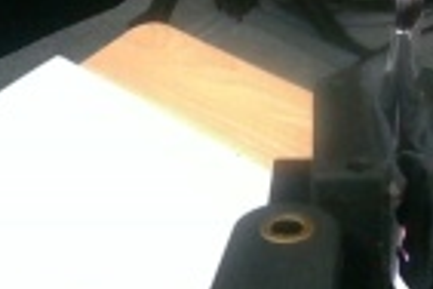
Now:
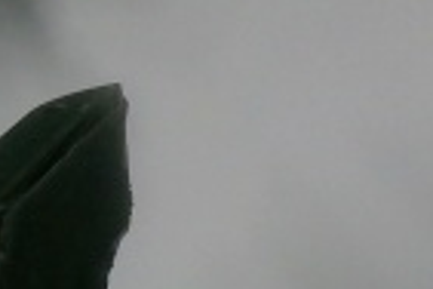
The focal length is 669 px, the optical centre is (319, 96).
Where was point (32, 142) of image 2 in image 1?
on the gripper
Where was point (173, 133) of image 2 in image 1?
out of view
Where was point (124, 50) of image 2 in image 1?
out of view
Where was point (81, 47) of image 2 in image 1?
out of view
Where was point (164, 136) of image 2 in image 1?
out of view
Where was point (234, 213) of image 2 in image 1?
out of view
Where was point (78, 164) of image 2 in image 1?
on the gripper
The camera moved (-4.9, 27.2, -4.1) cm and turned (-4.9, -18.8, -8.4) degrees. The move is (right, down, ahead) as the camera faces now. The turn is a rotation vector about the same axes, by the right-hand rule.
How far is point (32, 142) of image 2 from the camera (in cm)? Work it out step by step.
In image 1: it moves with the camera, so can't triangulate
Estimated depth ≈ 7.7 cm
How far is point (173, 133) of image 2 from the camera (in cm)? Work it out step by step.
In image 1: out of view, so can't triangulate
Estimated depth ≈ 26.7 cm
